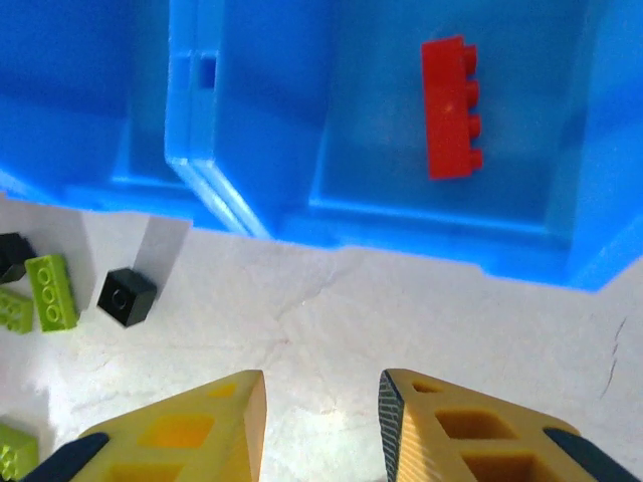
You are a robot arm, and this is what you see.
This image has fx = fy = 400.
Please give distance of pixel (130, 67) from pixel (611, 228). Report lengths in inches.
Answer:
11.9
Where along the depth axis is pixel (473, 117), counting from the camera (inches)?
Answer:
7.5
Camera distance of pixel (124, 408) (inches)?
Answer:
13.0
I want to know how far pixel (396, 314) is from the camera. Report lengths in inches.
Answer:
9.5
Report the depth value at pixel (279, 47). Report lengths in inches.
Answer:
6.9
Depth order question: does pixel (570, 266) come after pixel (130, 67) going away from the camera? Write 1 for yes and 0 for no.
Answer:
0
